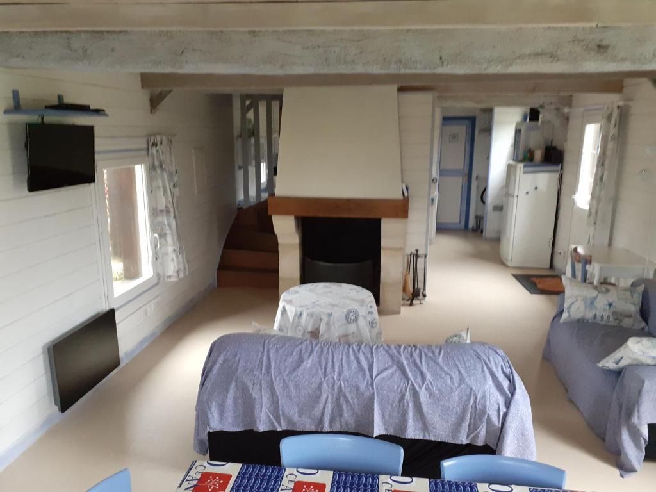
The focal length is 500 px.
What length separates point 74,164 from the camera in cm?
331

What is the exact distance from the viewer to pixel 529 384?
3.89 metres

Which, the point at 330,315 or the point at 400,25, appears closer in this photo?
the point at 400,25

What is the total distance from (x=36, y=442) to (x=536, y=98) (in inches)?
259

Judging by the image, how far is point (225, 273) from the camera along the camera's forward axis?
6.36m

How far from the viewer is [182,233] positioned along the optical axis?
5297 millimetres

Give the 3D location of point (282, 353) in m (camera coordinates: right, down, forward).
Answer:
(-0.24, 0.56, 2.60)

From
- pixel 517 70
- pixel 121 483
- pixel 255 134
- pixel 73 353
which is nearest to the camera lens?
pixel 121 483

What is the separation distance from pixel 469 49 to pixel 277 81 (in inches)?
105

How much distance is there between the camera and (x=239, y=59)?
2.10m

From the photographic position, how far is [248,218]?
22.7 feet

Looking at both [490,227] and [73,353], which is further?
[490,227]

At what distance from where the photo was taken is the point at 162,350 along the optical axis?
4488mm

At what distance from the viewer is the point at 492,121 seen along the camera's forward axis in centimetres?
855

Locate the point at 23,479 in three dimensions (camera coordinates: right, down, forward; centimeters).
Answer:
(-171, 131, 281)

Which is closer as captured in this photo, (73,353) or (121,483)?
(121,483)

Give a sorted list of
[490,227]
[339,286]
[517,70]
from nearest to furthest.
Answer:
[517,70], [339,286], [490,227]

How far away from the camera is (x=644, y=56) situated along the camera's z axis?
196 centimetres

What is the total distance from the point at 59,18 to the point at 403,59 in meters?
1.44

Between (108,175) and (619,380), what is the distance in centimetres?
419

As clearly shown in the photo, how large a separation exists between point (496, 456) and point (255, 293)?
4.50 metres

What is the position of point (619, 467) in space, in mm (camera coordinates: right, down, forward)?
(1702, 1294, 2924)

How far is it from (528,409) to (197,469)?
1.63 metres
